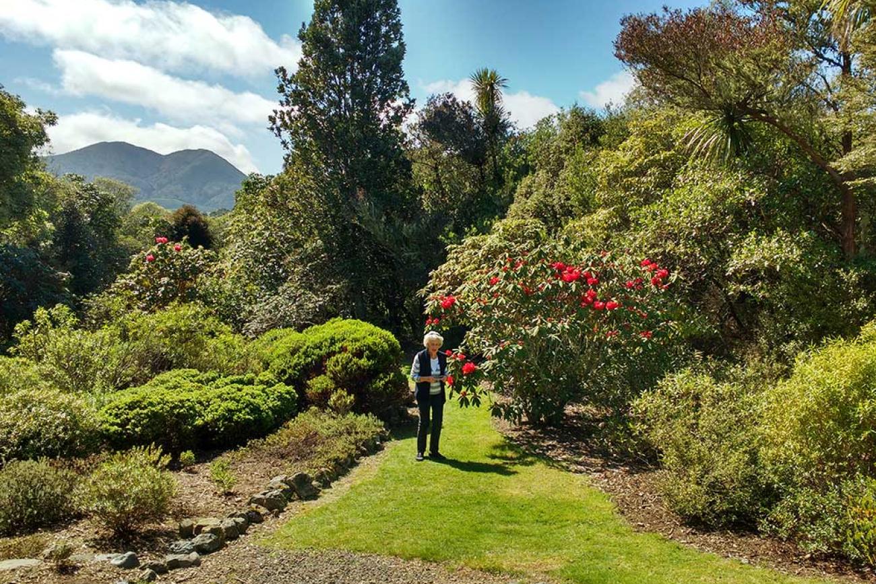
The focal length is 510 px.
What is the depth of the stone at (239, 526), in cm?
490.2
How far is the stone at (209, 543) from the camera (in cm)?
445.7
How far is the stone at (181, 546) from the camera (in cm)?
437.1
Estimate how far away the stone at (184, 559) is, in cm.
417.2
